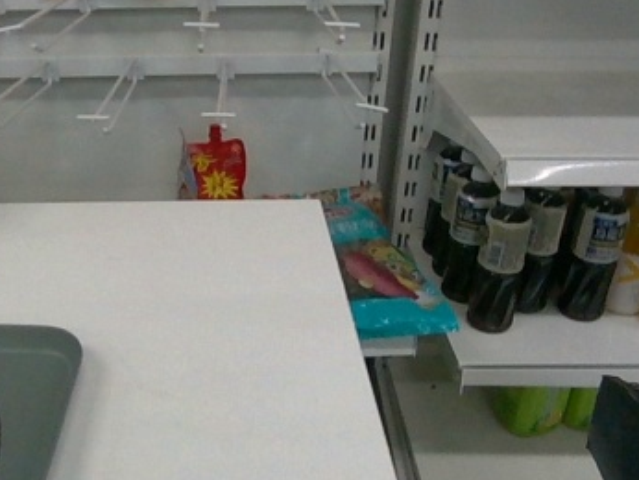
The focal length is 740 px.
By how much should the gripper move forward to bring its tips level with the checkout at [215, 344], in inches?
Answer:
13.2 in.
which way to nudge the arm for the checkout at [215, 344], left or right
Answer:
Left.
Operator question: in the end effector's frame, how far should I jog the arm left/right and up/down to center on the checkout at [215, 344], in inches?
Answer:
Left: 0.9 in and down: 9.7 in.
